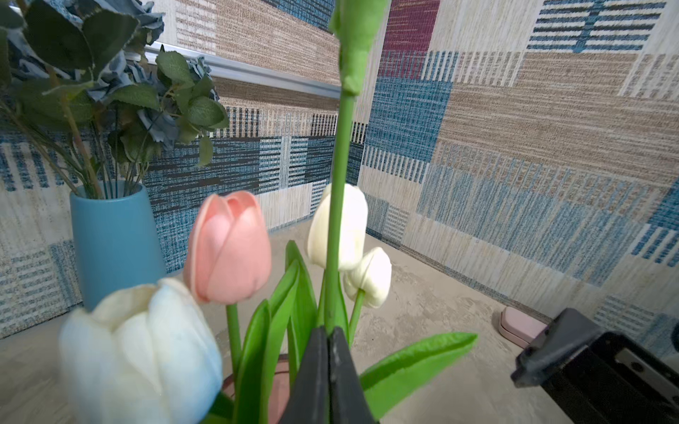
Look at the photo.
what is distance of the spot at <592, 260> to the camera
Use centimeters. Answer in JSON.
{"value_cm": 49.3}
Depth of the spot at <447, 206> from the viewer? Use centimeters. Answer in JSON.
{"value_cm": 65.6}
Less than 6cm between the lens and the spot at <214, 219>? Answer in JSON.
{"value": false}
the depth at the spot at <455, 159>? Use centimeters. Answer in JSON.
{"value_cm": 61.5}
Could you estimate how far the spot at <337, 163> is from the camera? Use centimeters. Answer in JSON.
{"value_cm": 8.1}
